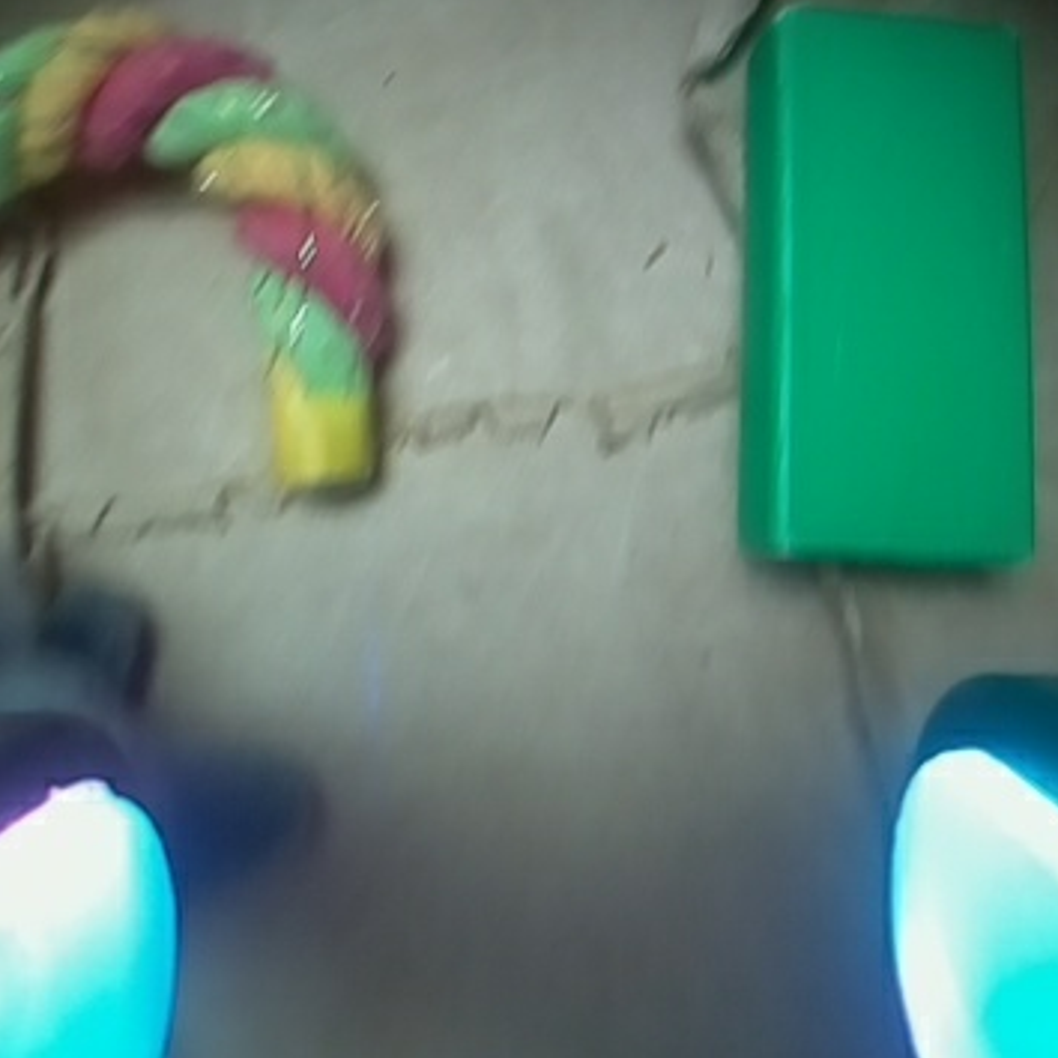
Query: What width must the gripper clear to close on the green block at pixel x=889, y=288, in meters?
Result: 0.031 meters
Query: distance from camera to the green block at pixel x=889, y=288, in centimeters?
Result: 10.5 centimeters
